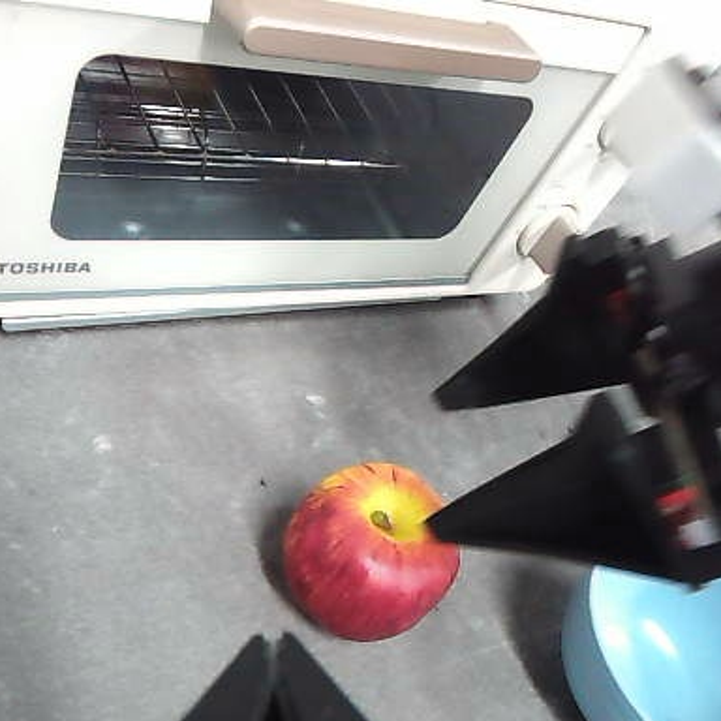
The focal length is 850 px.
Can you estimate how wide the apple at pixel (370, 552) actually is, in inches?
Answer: 3.0in
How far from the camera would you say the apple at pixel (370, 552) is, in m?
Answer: 0.337m
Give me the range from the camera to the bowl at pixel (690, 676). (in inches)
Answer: 16.6in
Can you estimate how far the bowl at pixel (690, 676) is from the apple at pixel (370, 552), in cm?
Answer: 20.0cm
